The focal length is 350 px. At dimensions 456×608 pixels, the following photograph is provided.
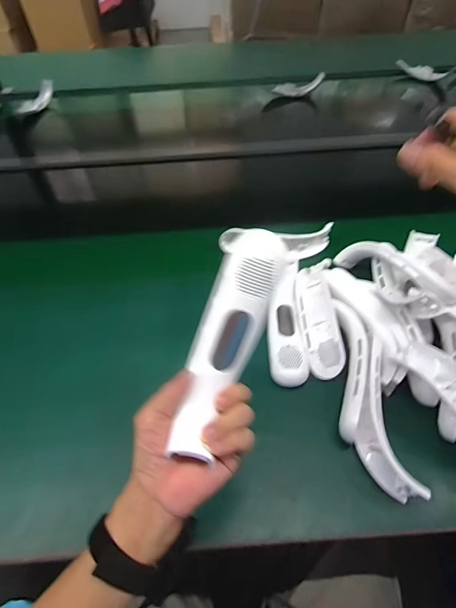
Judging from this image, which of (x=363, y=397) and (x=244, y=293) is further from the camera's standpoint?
(x=363, y=397)

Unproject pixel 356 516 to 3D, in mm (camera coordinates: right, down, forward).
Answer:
(141, 234, 387)

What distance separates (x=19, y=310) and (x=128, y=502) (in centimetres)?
53.7

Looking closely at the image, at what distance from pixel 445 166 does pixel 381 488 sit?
342mm

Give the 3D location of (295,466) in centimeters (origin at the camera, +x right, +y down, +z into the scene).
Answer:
(8.1, 19.4, 42.2)

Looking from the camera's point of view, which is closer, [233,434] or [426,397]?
[233,434]

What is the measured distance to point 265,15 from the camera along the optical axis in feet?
4.925

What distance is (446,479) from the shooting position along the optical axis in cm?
40.8

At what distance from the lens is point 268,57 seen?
1.646 meters

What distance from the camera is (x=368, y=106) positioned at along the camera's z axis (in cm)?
193.4

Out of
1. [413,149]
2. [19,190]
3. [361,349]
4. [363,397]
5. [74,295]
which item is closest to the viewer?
[413,149]

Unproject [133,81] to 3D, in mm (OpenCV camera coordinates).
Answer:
(-467, -1107, 1751)

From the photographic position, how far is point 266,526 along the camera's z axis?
0.387 m

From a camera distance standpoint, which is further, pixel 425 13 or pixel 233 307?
pixel 425 13

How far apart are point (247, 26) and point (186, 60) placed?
32.9 cm

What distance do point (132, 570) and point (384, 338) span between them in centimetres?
38.5

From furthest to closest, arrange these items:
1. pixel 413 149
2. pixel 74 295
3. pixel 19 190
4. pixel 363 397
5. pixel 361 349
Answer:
pixel 19 190
pixel 74 295
pixel 361 349
pixel 363 397
pixel 413 149

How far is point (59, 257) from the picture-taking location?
79.7cm

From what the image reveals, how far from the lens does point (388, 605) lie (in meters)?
0.526

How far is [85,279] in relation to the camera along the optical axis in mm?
792

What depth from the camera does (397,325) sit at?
19.00 inches

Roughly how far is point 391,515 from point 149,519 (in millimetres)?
271

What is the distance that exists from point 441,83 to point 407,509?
1342mm
